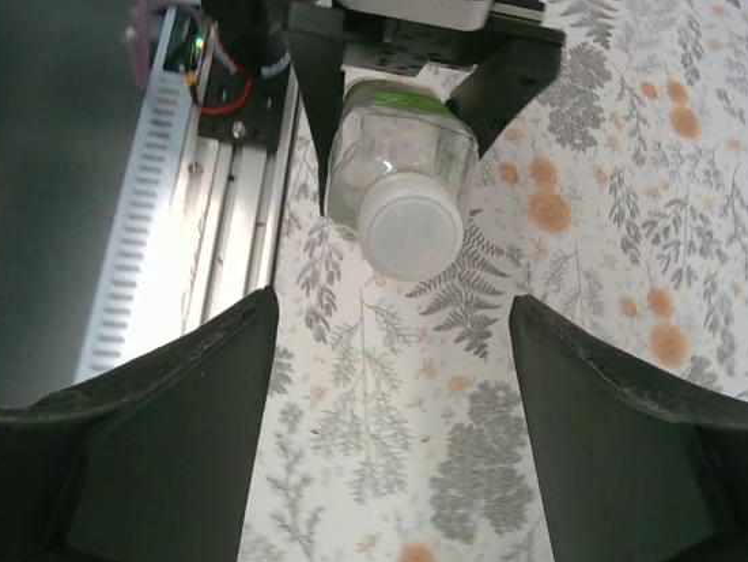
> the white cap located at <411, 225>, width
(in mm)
The white cap located at <411, 225>: about 32 mm.
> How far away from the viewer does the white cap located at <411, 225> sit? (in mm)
Somewhere near 166 mm.
